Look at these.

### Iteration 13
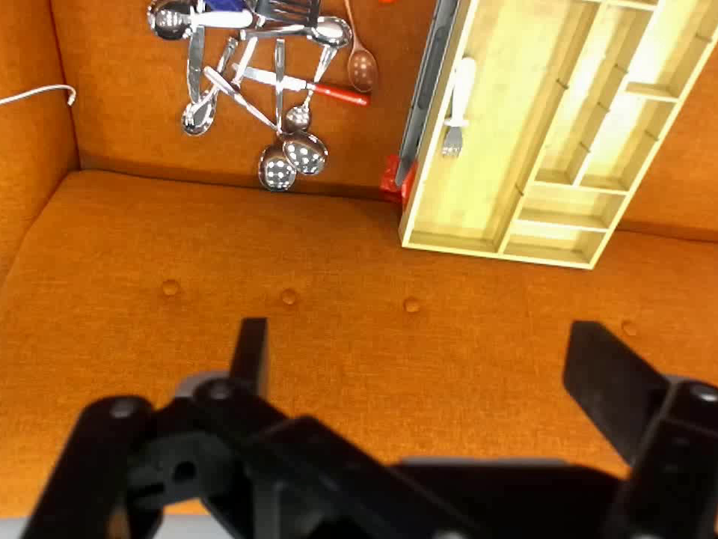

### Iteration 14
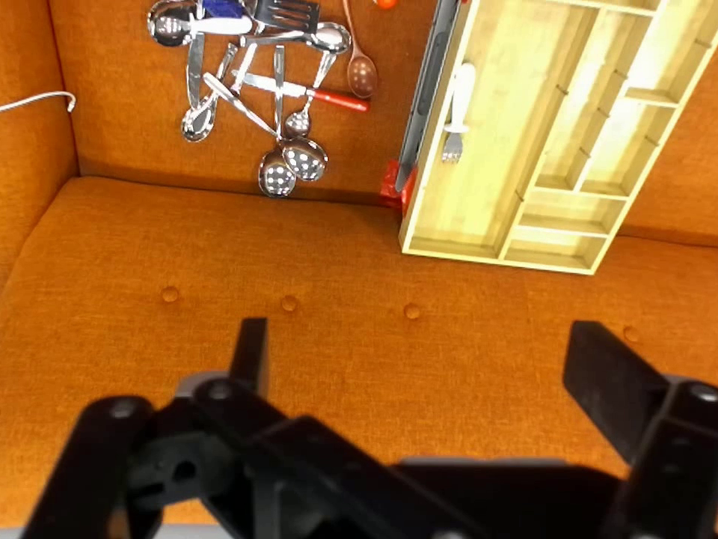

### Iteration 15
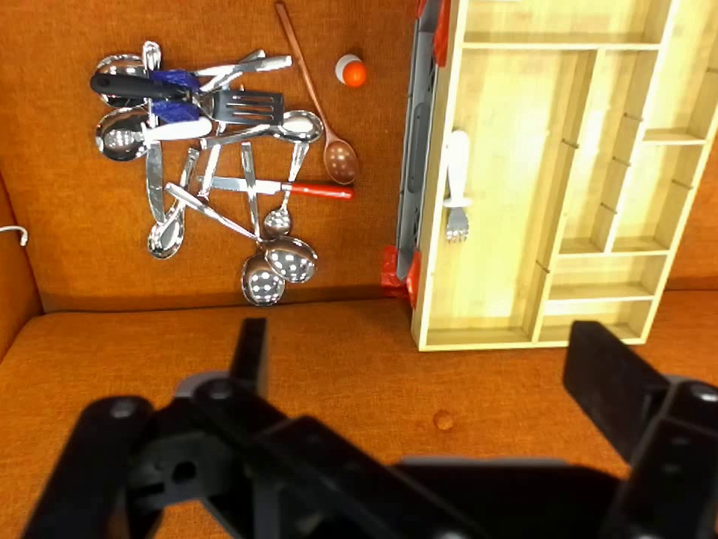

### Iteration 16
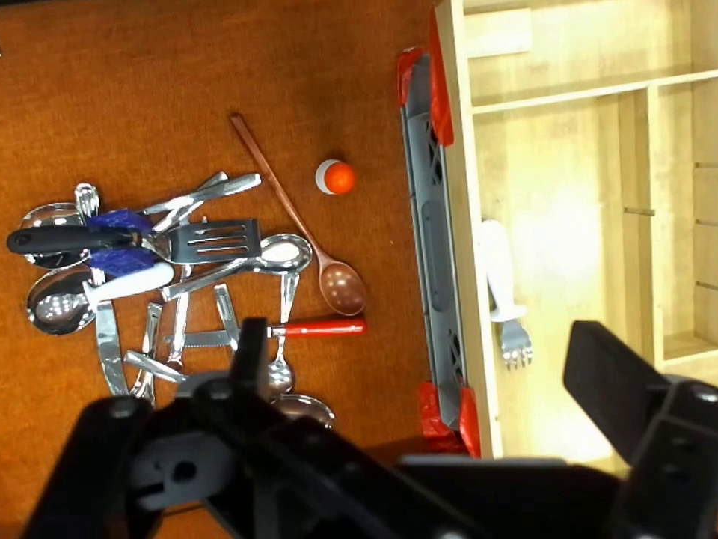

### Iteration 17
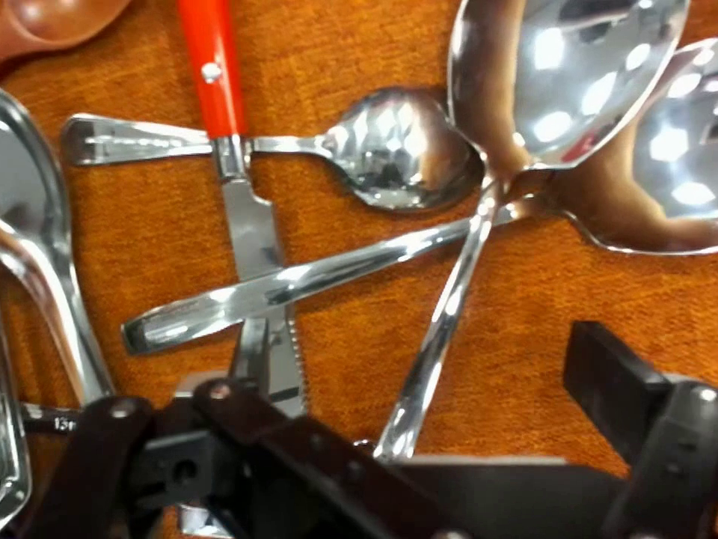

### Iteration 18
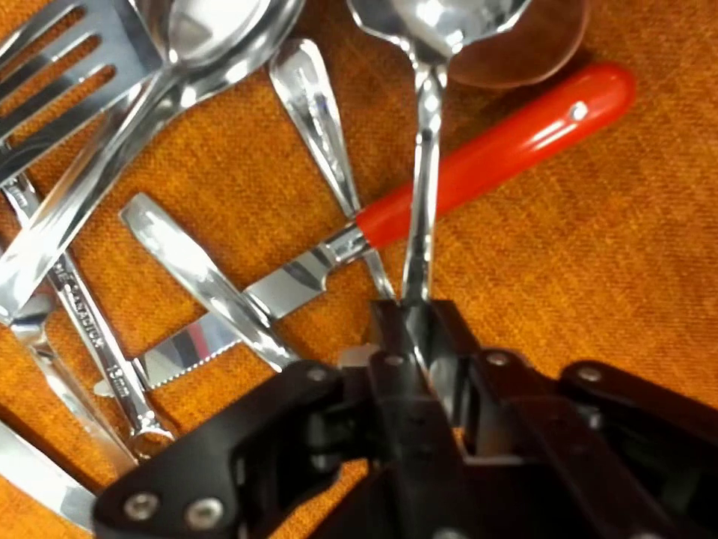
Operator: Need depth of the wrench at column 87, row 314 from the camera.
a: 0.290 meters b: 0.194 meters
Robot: b
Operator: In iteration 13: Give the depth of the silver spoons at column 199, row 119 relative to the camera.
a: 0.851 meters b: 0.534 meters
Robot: a
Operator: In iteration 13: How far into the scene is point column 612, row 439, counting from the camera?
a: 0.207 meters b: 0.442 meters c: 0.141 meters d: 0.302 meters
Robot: c
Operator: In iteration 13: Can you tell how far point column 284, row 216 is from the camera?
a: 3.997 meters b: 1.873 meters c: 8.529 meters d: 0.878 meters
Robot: d
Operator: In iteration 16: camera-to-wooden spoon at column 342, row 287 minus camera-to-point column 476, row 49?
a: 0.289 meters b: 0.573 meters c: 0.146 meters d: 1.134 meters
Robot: c
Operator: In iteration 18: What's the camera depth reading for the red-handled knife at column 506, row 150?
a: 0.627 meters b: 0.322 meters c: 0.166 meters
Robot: c
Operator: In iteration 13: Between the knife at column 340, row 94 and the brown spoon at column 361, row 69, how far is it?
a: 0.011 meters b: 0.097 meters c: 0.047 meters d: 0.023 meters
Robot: c
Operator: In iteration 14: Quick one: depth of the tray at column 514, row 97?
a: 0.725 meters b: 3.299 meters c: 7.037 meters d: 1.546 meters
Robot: a
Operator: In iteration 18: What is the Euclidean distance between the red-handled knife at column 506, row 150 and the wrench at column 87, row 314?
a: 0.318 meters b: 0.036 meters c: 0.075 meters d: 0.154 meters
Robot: d
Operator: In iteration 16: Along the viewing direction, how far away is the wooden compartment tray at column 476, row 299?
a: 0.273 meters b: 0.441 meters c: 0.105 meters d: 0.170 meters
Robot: b
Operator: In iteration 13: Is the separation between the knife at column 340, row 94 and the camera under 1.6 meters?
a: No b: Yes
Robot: b
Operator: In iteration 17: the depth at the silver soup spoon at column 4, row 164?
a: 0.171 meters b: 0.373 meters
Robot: a
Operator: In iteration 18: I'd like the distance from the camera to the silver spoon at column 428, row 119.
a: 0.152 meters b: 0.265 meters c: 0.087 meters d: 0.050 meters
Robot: a
